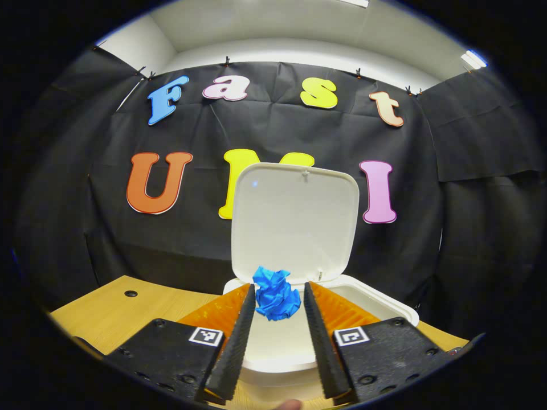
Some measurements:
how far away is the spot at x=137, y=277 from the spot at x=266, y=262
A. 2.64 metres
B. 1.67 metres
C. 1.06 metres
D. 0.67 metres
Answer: D
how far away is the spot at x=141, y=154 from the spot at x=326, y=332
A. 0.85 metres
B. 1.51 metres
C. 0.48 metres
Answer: A
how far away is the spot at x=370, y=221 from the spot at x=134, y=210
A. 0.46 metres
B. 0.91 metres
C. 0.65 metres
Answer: B
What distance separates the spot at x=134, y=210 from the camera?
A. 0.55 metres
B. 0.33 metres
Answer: A
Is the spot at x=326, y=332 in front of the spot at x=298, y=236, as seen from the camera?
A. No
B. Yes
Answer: B
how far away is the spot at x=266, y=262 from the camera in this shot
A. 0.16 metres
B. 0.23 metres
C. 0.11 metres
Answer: B
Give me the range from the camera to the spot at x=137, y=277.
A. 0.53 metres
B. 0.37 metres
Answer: A
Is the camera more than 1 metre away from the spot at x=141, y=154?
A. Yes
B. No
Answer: B
